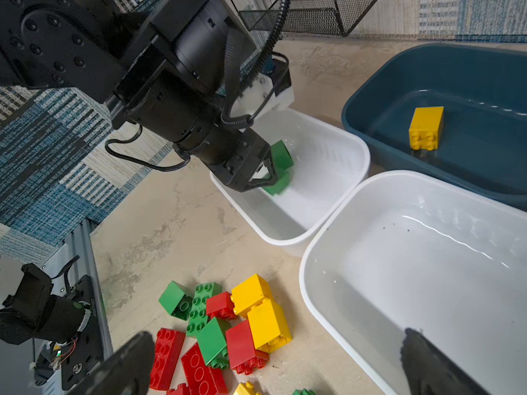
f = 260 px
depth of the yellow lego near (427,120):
0.319 metres
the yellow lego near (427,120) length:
0.049 metres
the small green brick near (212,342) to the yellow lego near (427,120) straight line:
0.362 metres
